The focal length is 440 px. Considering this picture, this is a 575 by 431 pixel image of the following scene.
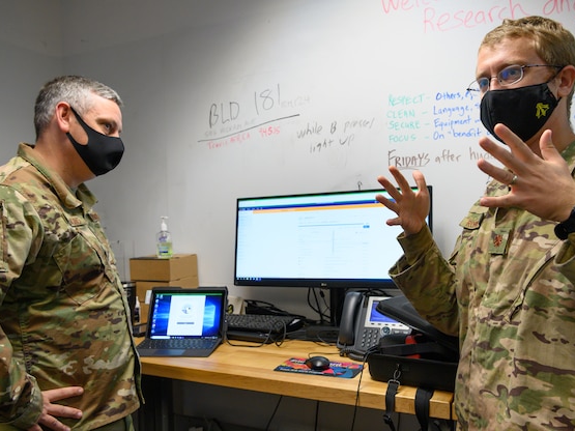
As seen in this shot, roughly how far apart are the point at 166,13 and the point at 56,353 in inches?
75.9

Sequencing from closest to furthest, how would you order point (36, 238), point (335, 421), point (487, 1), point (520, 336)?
point (520, 336) → point (36, 238) → point (487, 1) → point (335, 421)

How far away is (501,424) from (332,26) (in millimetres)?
1740

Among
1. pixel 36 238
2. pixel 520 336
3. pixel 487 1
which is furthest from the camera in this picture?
pixel 487 1

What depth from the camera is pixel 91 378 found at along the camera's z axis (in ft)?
3.94

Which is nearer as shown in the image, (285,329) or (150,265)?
(285,329)

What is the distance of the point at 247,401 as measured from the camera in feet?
7.41

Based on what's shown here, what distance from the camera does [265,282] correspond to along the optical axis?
1.97m

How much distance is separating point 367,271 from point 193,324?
2.45 ft

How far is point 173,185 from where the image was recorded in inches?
96.1

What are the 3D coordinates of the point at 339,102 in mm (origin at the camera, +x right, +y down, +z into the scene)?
(237, -515, 2003)

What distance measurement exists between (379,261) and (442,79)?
792mm

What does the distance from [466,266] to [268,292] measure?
50.9 inches

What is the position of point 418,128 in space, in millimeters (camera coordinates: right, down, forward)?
(551, -364, 1836)

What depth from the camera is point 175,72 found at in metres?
2.42

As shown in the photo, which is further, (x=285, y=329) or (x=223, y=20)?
(x=223, y=20)

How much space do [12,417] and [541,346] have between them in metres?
1.12

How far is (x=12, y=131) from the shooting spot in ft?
8.81

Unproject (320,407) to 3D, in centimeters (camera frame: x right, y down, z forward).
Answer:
(16, 89, 205)

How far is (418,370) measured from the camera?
1230mm

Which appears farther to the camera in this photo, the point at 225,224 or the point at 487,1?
the point at 225,224

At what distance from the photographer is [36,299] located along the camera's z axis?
45.4 inches

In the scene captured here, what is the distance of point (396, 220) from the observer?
109cm
